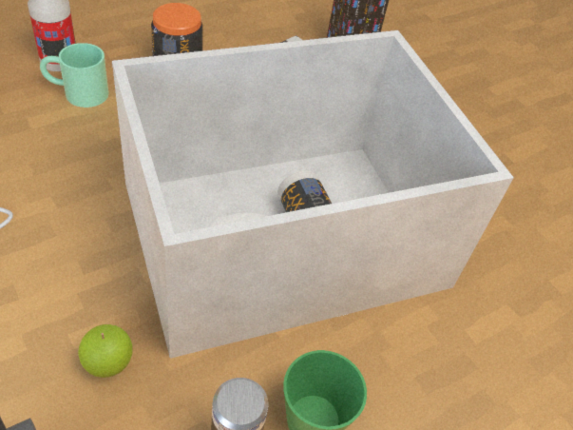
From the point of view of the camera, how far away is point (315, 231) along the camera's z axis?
661mm

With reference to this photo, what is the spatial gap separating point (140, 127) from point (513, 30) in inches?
38.32

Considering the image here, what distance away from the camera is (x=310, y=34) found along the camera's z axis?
1256mm

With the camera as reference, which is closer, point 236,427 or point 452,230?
point 236,427

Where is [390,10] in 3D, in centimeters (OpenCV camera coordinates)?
(22.3, -44.0, 135.2)

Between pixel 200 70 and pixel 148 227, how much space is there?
0.230 m

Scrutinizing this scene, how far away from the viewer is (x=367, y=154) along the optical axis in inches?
40.55

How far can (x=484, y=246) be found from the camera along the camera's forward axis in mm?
936

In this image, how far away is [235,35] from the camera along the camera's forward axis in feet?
4.017

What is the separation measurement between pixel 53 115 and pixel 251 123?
345 millimetres

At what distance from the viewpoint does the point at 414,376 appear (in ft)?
2.563

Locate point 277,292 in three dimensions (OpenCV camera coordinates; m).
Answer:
(-0.010, 0.090, 0.728)

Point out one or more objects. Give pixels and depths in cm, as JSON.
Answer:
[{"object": "mug", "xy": [80, 80], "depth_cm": 99.7}, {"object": "jar", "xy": [176, 29], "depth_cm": 103.4}, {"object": "cup", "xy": [322, 396], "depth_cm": 74.2}]

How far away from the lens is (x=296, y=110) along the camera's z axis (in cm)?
92.6

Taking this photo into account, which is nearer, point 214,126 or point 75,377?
point 75,377

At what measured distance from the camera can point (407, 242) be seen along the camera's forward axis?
74.2 centimetres

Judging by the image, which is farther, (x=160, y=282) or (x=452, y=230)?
(x=452, y=230)

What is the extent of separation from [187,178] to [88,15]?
480mm
